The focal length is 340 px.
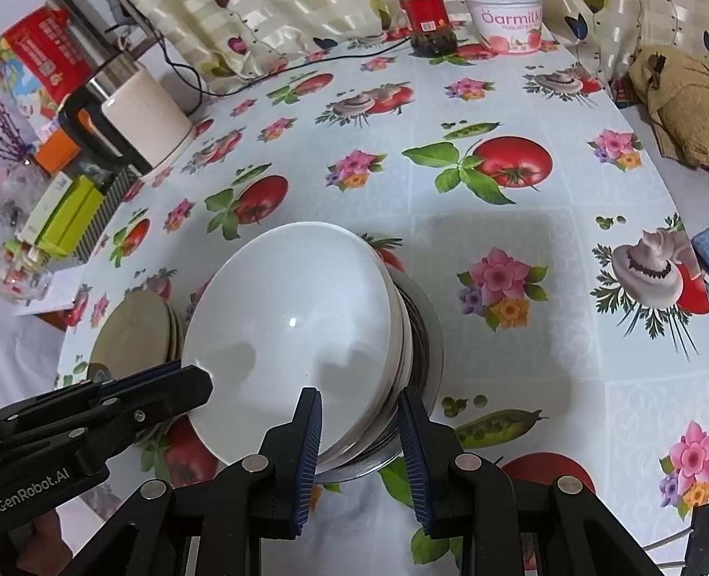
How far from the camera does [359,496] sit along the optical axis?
0.17 metres

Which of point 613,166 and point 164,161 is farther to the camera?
point 164,161

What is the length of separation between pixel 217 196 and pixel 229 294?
10.16 inches

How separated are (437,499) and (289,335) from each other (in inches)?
4.74

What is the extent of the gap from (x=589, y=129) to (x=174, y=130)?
602 millimetres

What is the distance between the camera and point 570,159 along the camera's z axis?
226mm

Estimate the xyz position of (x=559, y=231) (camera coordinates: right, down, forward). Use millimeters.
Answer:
(141, -41, 202)

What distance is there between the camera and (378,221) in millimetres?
263

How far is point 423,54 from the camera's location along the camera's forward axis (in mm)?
384

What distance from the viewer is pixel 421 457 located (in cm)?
8.0

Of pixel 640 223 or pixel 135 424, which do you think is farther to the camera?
pixel 640 223

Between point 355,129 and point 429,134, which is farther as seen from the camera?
point 355,129

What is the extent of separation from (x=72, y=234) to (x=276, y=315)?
613 millimetres

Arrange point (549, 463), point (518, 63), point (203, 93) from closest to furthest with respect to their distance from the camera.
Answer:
1. point (549, 463)
2. point (518, 63)
3. point (203, 93)

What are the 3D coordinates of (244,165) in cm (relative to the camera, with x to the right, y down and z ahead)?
(-13.5, -15.4, 38.9)

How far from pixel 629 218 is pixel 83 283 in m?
0.72

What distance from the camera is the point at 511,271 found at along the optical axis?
0.20m

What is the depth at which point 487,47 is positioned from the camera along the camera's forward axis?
13.91 inches

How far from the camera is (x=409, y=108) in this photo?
33.1 centimetres

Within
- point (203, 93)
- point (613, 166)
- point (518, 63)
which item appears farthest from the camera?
point (203, 93)

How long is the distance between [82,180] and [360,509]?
71.6 cm

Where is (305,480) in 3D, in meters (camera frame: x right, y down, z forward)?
(-0.013, 0.050, 0.078)

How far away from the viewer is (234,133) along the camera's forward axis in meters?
0.46
